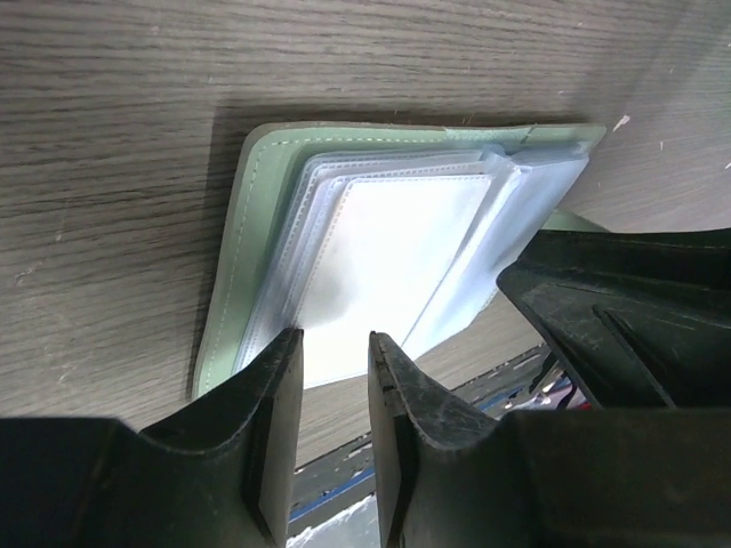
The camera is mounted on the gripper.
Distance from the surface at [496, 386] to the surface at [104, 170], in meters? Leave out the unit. 0.35
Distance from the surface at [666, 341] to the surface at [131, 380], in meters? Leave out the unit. 0.17
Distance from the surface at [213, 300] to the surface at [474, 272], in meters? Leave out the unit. 0.10
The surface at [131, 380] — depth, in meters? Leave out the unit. 0.14
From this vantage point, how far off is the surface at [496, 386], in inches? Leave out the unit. 15
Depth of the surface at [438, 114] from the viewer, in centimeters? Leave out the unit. 14
